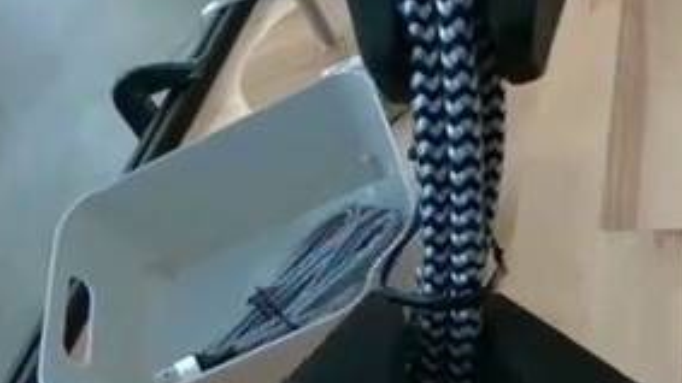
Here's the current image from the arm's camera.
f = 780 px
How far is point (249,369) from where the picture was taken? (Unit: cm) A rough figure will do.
Roughly 36 centimetres.
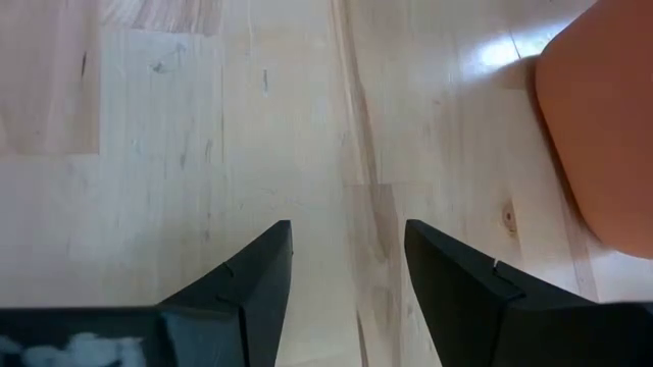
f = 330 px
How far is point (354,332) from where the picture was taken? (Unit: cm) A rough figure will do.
Roughly 12 centimetres.
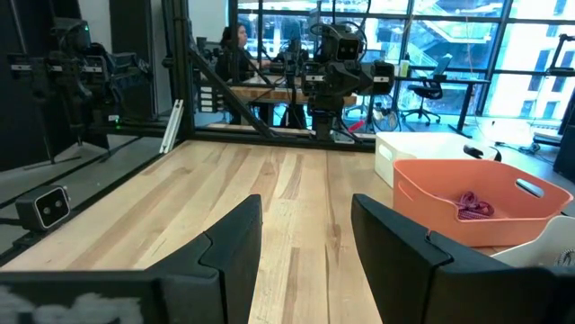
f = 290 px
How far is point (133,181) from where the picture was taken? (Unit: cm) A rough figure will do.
Roughly 54 centimetres.
